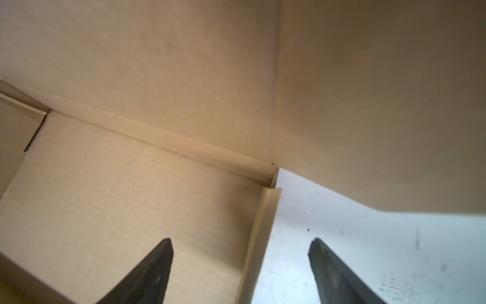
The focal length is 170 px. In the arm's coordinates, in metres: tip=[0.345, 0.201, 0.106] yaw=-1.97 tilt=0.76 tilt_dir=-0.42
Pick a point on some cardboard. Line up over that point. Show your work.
Cardboard: pixel (115, 193)
Where the gripper would land: (240, 227)
Gap right in the picture ≈ -0.139 m
Gap up in the picture ≈ 0.031 m
Picture right, in the arm's axes = (cos(yaw), sin(yaw)) = (cos(-1.97), sin(-1.97)) = (-0.389, -0.921)
Picture up, in the arm's axes = (-sin(yaw), cos(yaw)) = (0.921, -0.389)
Move = gap right * picture right + gap up * picture up = -0.139 * (-0.389, -0.921) + 0.031 * (0.921, -0.389) = (0.083, 0.116) m
Goal = tip + move = (0.345, 0.201) + (0.083, 0.116) = (0.428, 0.317) m
Distance to move = sqrt(0.083^2 + 0.116^2) = 0.143 m
Lined up to begin with (within 0.02 m)? 0.143 >= 0.02, so no
